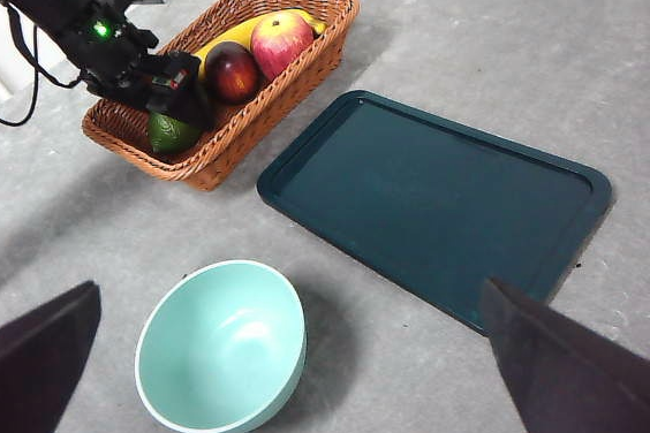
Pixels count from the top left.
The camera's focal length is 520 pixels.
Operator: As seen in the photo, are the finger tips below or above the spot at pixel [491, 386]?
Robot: above
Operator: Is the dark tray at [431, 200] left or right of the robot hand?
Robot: right
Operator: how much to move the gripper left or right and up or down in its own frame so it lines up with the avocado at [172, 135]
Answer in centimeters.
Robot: left by 12.1 cm; down by 8.6 cm
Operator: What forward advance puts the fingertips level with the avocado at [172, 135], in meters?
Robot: around 0.405 m
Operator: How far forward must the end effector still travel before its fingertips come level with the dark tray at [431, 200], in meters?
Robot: around 0.293 m
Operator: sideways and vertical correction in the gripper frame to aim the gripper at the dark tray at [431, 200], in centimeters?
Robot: right by 11.8 cm; down by 10.9 cm
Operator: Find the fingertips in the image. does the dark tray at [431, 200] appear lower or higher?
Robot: higher
